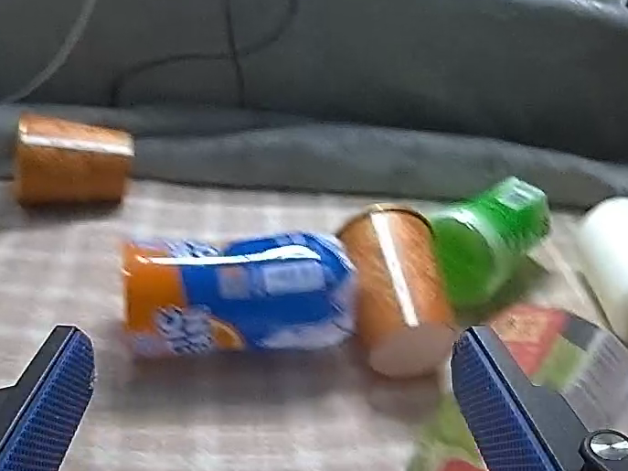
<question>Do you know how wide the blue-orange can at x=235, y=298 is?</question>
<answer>That'd be about 5.8 cm.</answer>
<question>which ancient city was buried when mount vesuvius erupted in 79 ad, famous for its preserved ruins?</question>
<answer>pompeii</answer>
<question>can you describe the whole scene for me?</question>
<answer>a few drink containers and cups are lying on their sides on a light cloth, with a dark grey padded surface behind them. a colorful packet sits at the lower right and part of something white shows at the right edge. two gripper fingers poke in from the bottom corners, and the picture is a bit blurry.</answer>
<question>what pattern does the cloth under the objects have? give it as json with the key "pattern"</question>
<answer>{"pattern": "checked"}</answer>
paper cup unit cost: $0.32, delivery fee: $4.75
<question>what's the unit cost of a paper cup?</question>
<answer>$0.32</answer>
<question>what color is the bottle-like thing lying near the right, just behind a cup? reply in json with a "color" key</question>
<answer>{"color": "green"}</answer>
